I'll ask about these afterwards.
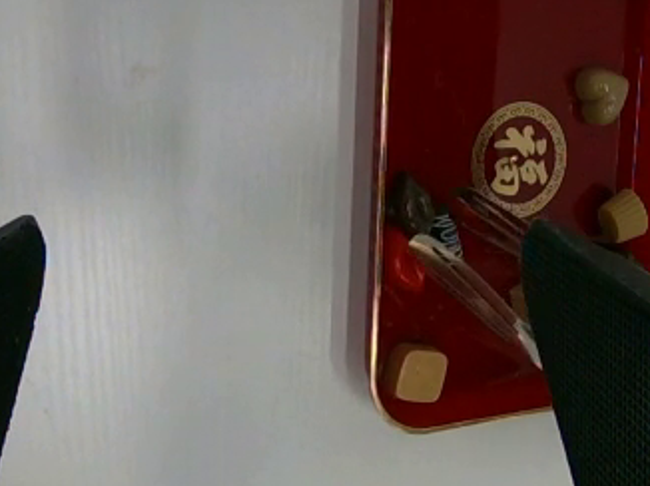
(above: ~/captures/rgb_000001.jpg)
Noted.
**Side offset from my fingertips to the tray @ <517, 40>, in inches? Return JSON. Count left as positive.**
{"left_in": -4.2}

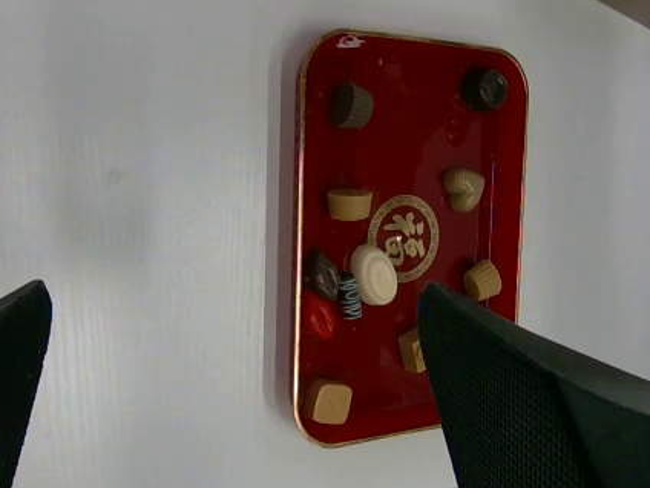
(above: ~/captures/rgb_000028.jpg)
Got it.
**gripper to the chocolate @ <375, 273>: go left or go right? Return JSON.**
{"value": "right"}

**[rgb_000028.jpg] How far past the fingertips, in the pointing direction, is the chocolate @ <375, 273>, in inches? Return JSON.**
{"value_in": 4.9}

